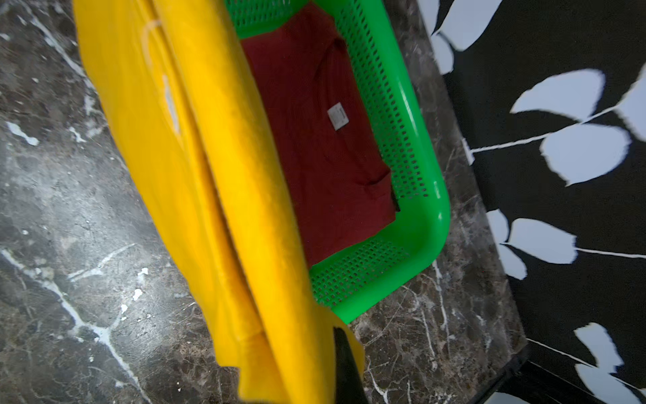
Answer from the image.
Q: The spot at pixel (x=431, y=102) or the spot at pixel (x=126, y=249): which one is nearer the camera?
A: spot at pixel (x=126, y=249)
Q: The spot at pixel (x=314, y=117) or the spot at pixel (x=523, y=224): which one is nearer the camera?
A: spot at pixel (x=314, y=117)
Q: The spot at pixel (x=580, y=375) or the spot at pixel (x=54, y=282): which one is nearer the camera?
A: spot at pixel (x=54, y=282)
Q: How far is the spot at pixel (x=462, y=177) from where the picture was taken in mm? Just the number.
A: 424
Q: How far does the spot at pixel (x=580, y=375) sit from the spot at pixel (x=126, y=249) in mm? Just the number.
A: 756
